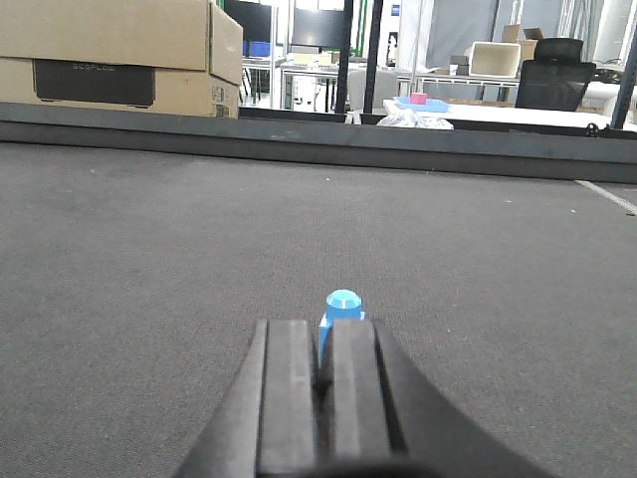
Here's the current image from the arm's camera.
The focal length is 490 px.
So is the spot at (171, 419) further from the camera than 0.4 metres, would you say? Return JSON.
Answer: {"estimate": false}
Give me the direct distance from the spot at (375, 337) to the spot at (171, 419). (Unit: metres) Return JSON.
Answer: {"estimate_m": 0.261}
Camera-wise, the spot at (200, 148) or the spot at (429, 307), which is closer? Return JSON.
Answer: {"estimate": "spot at (429, 307)"}
Tell which is farther away: the spot at (180, 281) or the spot at (588, 360). Return JSON.
Answer: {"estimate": "spot at (180, 281)"}
Distance of the spot at (123, 446) from the lens? (Unit: metres) Return JSON.
Answer: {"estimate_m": 0.297}
